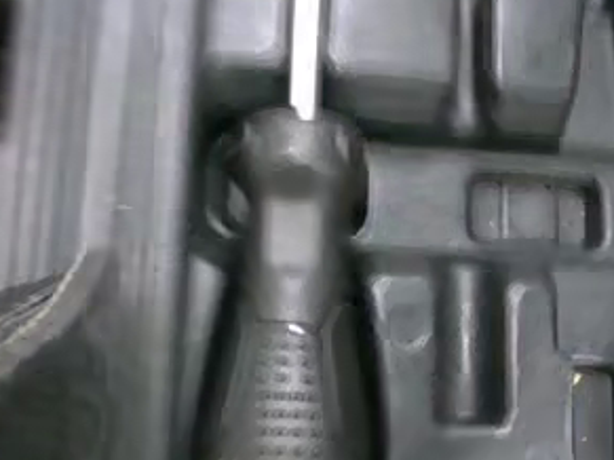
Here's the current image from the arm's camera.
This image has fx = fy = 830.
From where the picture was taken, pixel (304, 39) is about 4.9 inches away.
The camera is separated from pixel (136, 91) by 4.5 inches.
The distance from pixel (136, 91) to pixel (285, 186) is 0.9 inches.
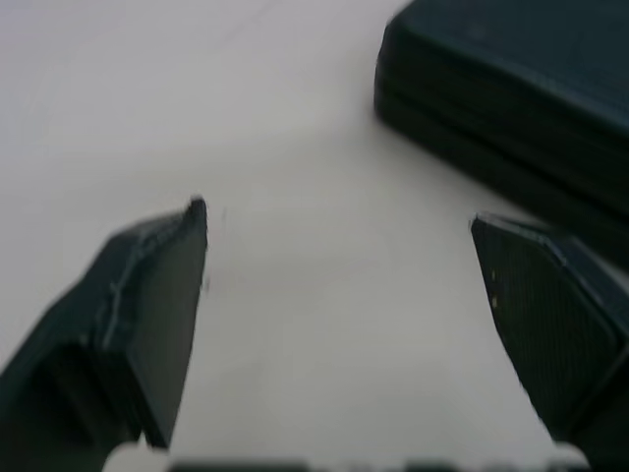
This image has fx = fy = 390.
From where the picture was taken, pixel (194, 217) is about 3.4 inches away.
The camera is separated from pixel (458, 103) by 6.7 inches.
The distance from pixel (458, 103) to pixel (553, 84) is 1.4 inches.
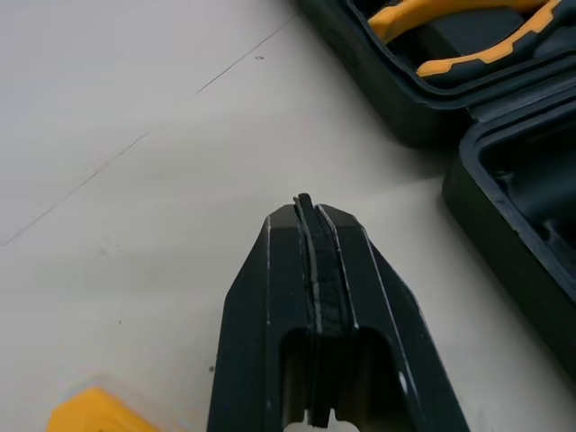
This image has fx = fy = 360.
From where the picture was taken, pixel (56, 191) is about 5.4 inches away.
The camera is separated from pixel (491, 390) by 3.5 inches.
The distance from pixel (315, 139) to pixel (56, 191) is 4.0 inches.
